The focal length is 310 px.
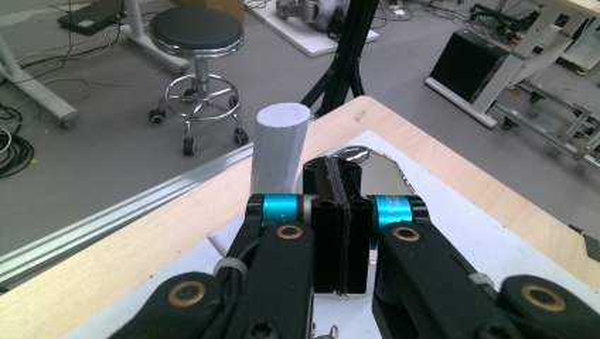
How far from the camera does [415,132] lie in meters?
0.59

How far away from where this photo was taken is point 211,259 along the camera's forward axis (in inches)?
13.18

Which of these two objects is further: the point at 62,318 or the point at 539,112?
the point at 539,112

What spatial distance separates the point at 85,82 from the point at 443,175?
1.57m

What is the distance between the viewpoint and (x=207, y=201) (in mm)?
403

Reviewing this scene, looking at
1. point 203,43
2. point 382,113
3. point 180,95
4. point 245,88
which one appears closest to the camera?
point 382,113

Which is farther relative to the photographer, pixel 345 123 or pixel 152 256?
pixel 345 123

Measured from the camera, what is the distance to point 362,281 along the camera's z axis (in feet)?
0.29

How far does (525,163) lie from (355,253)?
6.261 ft

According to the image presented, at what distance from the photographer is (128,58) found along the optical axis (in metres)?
1.57

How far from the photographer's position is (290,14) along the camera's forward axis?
2.05 m

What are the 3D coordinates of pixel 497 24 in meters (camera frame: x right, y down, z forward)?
(1.858, -1.367, 2.868)

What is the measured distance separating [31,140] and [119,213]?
0.50 m

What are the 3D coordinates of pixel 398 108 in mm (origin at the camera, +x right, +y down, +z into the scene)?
(550, -345, 1719)

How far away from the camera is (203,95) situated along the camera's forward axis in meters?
1.29

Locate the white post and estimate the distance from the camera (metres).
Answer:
(280,151), 0.117 metres

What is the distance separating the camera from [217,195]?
0.41 metres

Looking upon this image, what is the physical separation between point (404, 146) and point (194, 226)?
0.38 meters
